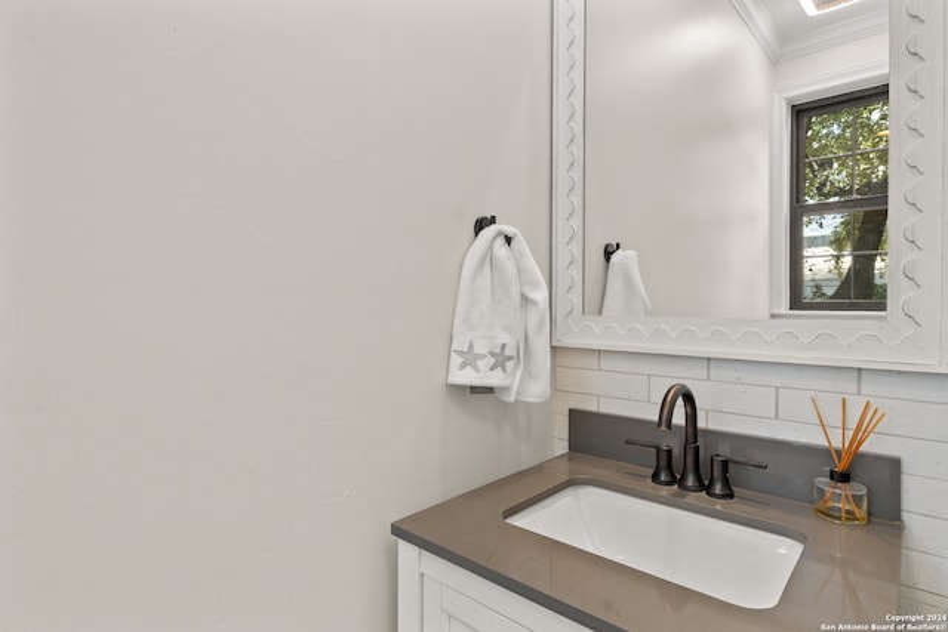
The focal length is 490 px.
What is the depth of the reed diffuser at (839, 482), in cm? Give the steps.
Edges: (845, 398), (842, 523)
Actual size ~ 22.1 cm
Size in pixels = sqrt((845 - 842)**2 + (523 - 398)**2) = 125 px
Depth = focal length * actual size / size in pixels = 490 * 22.1 / 125 = 86.6 cm
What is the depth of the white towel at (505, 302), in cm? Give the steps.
Edges: (508, 225), (499, 398)
Actual size ~ 35.9 cm
Size in pixels = sqrt((508 - 499)**2 + (398 - 225)**2) = 173 px
Depth = focal length * actual size / size in pixels = 490 * 35.9 / 173 = 101.7 cm
